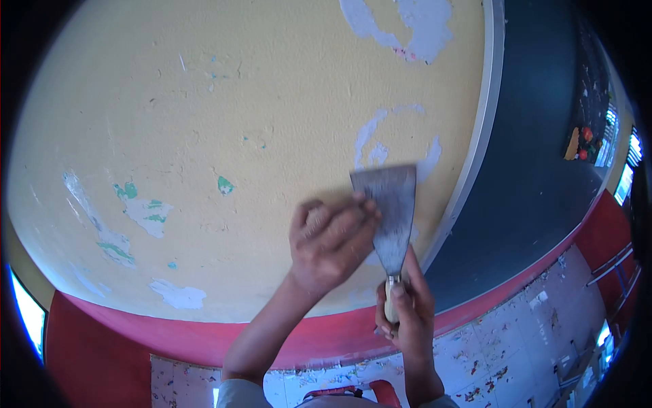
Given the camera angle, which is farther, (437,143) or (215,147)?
(437,143)

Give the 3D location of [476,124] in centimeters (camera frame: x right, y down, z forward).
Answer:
(15.2, -8.9, 15.8)

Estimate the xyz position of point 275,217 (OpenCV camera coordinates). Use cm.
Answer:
(-5.7, 0.5, 23.1)

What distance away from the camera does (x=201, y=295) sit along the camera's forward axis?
0.337m

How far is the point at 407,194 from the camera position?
0.212 meters

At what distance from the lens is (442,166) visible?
0.218m

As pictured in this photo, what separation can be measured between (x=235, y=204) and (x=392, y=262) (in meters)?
0.185

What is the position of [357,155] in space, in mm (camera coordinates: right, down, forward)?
(30, -56, 197)

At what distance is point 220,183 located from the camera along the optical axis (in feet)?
0.629

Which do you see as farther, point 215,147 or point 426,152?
point 426,152

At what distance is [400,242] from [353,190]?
78 mm

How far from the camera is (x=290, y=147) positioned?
7.13 inches

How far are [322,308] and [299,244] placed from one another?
1.023 ft

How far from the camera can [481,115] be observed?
147 mm

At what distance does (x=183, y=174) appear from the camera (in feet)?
0.575

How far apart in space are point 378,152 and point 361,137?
0.083 ft

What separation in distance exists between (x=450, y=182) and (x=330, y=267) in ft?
0.617

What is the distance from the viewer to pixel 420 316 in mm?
200

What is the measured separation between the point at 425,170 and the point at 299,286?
0.196 m

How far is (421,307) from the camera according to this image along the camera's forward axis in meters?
0.208
